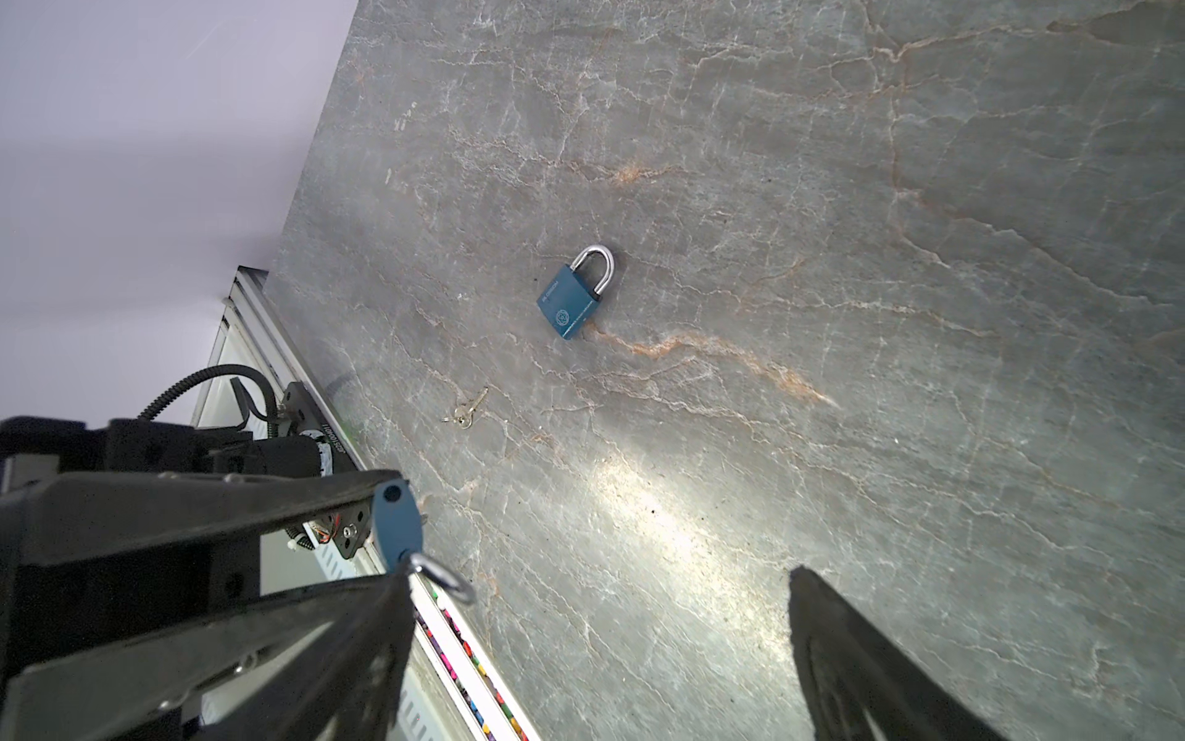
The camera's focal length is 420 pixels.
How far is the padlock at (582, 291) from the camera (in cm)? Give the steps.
Real span ≈ 3.6 cm
Edge pixels: (559, 272), (598, 304)
Span in the image = sqrt((598 - 559)^2 + (304 - 272)^2) = 50 px
Depth = focal length * real span / span in the image = 420 * 3.6 / 50 = 30.2 cm
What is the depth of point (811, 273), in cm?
22.6
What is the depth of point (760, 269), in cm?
23.9
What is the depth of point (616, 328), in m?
0.284
